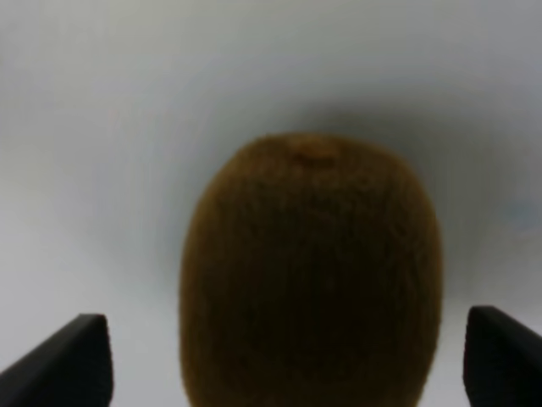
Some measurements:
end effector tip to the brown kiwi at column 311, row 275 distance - 2.6 cm
